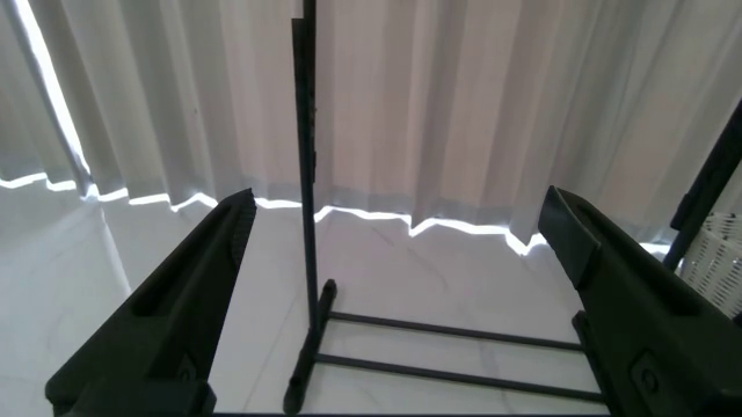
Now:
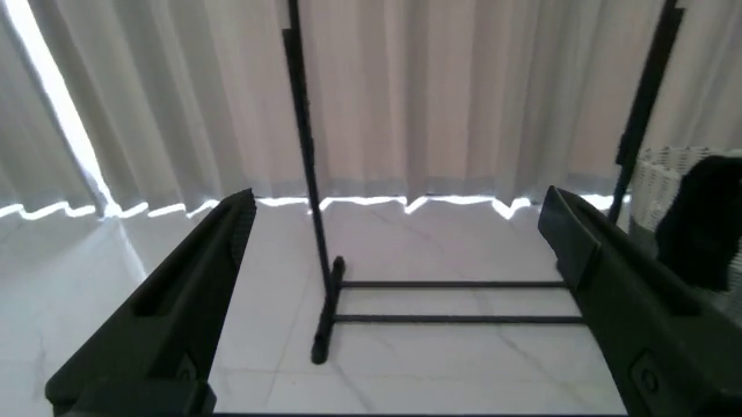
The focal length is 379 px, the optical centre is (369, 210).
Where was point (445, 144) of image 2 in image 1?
[465, 166]
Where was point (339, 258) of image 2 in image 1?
[330, 282]
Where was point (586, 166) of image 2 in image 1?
[617, 210]
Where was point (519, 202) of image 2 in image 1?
[536, 238]
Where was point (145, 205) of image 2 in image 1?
[125, 191]
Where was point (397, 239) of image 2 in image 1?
[398, 265]
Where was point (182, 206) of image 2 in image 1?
[166, 197]
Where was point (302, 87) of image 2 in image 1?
[307, 93]
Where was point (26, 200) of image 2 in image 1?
[4, 168]
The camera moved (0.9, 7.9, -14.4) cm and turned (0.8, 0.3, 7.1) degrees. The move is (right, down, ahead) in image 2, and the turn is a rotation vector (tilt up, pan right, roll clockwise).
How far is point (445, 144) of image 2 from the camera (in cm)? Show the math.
Same point in image 1: (465, 166)
Lens distortion: small
With the camera's turn undone = (465, 166) rotated by (-0.8, -0.3, -7.1) degrees = (457, 160)
Parallax in y = 160 - 144 = 16 px
Pixels from centre = 160 - 210 = -50 px
Depth = (focal length * move down - pixels from centre * move ahead) / parallax = (379 * 7.9 - (-50) * (-14.4)) / 16 = (2994.1 - 720) / 16 = 2274.1 / 16 = 142.1 cm
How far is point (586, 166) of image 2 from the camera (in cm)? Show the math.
Same point in image 1: (617, 210)
Lens distortion: small
With the camera's turn undone = (617, 210) rotated by (-0.8, -0.3, -7.1) degrees = (613, 185)
Parallax in x = 613 - 586 = 27 px
Pixels from centre = 613 - 369 = 244 px
Depth = (focal length * move right - pixels from centre * move ahead) / parallax = (379 * 0.9 - 244 * (-14.4)) / 27 = (341.1 - (-3513.6)) / 27 = 3854.7 / 27 = 142.8 cm
